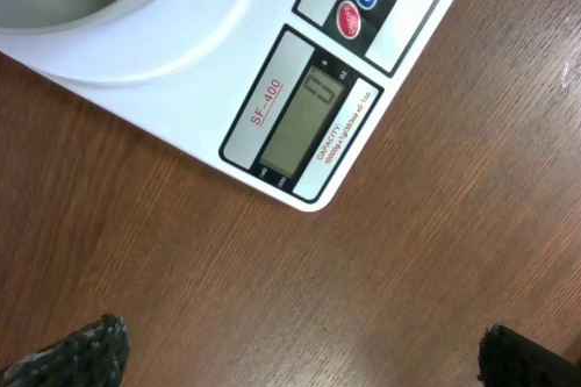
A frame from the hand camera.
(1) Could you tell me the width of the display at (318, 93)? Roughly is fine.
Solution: 2 cm
